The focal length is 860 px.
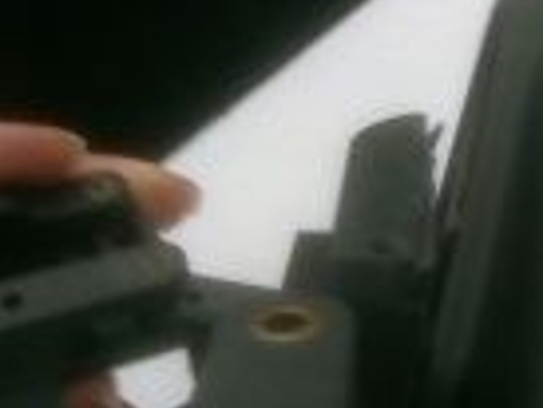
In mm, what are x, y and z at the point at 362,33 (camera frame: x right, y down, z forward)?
(53, -99, 493)

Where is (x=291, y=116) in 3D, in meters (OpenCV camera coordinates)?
(0.012, -0.047, 0.463)

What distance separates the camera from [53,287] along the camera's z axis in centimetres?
13.5

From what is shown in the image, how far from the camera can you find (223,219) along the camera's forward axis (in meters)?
0.42

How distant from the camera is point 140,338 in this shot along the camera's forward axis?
0.14m

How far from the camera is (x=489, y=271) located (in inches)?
3.30

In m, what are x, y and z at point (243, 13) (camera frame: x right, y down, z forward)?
(-0.034, -0.258, 1.174)

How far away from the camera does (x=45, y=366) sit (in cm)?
13.0

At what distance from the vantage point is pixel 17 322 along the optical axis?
124 mm

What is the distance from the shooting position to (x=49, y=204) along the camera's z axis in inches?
6.70

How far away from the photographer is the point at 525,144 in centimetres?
8.8

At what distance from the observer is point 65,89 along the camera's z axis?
1.04 m
